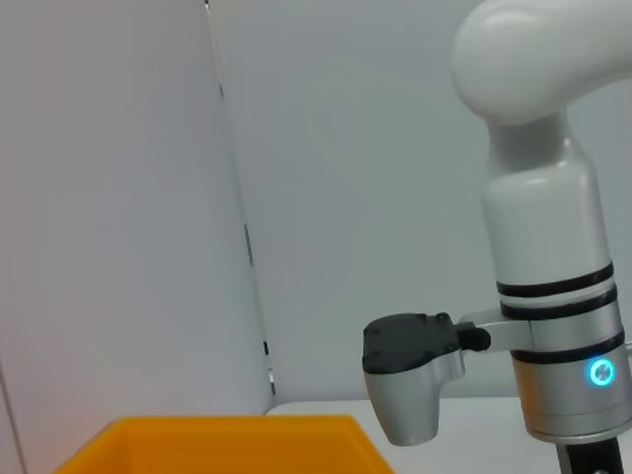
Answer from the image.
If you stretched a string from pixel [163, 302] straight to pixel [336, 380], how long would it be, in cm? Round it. 27 centimetres or so.
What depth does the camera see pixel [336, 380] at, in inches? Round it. Approximately 36 inches.
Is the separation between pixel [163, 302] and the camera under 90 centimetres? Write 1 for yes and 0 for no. 1
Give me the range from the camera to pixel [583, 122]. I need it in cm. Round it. About 77 centimetres.
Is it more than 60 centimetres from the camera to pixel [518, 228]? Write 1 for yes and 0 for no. 0
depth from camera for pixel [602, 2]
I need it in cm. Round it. I'd estimate 36 centimetres.
